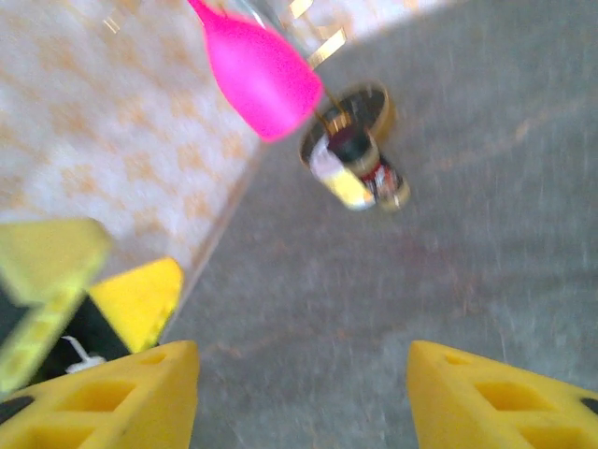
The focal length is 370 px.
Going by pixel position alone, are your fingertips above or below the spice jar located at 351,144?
below
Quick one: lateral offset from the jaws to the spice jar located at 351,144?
right: 1.8 inches
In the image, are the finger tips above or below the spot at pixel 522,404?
above
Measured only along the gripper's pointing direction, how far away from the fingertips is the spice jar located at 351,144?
approximately 10.8 inches
